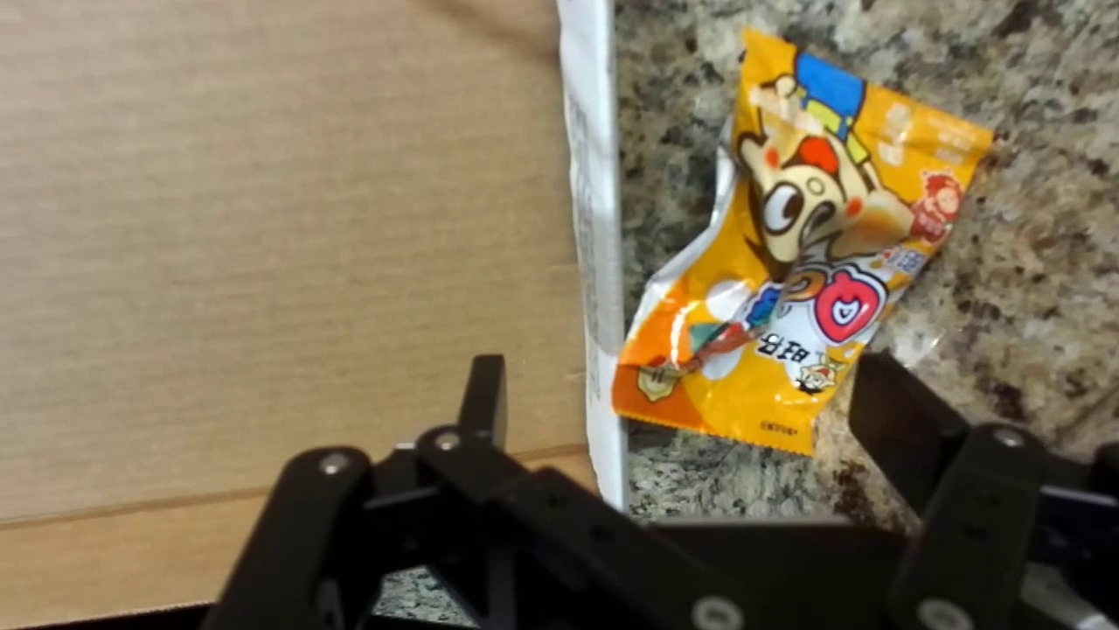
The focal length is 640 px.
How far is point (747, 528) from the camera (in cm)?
9.6
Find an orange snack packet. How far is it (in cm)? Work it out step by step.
Pixel: (786, 262)
Endpoints: (733, 439), (869, 83)
Size in the image = √((869 − 733)² + (439 − 83)²) = 381 px
Physical size ≈ 10.9 cm
Depth = focal length × physical size / size in the image = 640 × 10.9 / 381 = 18.3 cm
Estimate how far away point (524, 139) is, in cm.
16.9
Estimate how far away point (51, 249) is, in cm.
17.4
